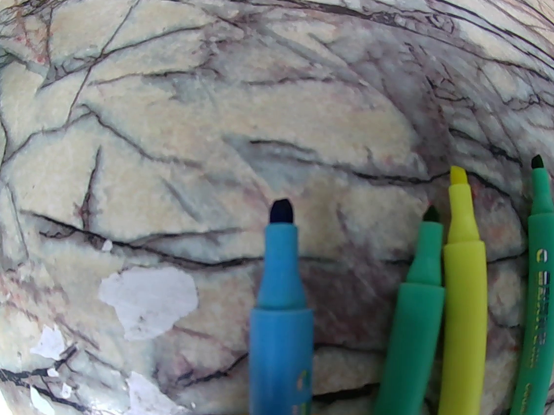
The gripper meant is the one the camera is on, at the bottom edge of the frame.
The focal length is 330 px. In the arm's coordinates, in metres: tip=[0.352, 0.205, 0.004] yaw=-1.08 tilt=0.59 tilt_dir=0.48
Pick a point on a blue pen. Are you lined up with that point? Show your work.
Blue pen: at (280, 323)
Where the gripper would land: (288, 403)
Error right in the picture ≈ -0.002 m
Error up in the picture ≈ 0.028 m
Picture right, in the arm's axes = (cos(yaw), sin(yaw)) = (cos(-1.08), sin(-1.08)) = (0.471, -0.882)
Picture up, in the arm's axes = (-sin(yaw), cos(yaw)) = (0.882, 0.471)
Move = error right · picture right + error up · picture up = -0.002 · (0.471, -0.882) + 0.028 · (0.882, 0.471) = (0.024, 0.015) m
Target = tip + move = (0.352, 0.205) + (0.024, 0.015) = (0.376, 0.220) m
Distance to move = √(0.024² + 0.015²) = 0.028 m
Lined up (within 0.02 m)? 0.028 ≥ 0.02, so no
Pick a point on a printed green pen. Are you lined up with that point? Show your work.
Printed green pen: at (415, 328)
Where the gripper would land: (288, 403)
Error right in the picture ≈ 0.037 m
Error up in the picture ≈ 0.022 m
Picture right, in the arm's axes = (cos(yaw), sin(yaw)) = (cos(-1.08), sin(-1.08)) = (0.471, -0.882)
Picture up, in the arm's axes = (-sin(yaw), cos(yaw)) = (0.882, 0.471)
Move = error right · picture right + error up · picture up = 0.037 · (0.471, -0.882) + 0.022 · (0.882, 0.471) = (0.037, -0.022) m
Target = tip + move = (0.352, 0.205) + (0.037, -0.022) = (0.389, 0.183) m
Distance to move = √(0.037² + (-0.022)²) = 0.043 m
Lined up (within 0.02 m)? 0.043 ≥ 0.02, so no
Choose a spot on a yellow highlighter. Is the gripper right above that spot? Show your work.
Yellow highlighter: at (463, 253)
Where the gripper would land: (288, 403)
Error right in the picture ≈ 0.055 m
Error up in the picture ≈ 0.043 m
Picture right, in the arm's axes = (cos(yaw), sin(yaw)) = (cos(-1.08), sin(-1.08)) = (0.471, -0.882)
Picture up, in the arm's axes = (-sin(yaw), cos(yaw)) = (0.882, 0.471)
Move = error right · picture right + error up · picture up = 0.055 · (0.471, -0.882) + 0.043 · (0.882, 0.471) = (0.064, -0.028) m
Target = tip + move = (0.352, 0.205) + (0.064, -0.028) = (0.416, 0.177) m
Distance to move = √(0.064² + (-0.028)²) = 0.070 m
Lined up (within 0.02 m)? 0.070 ≥ 0.02, so no
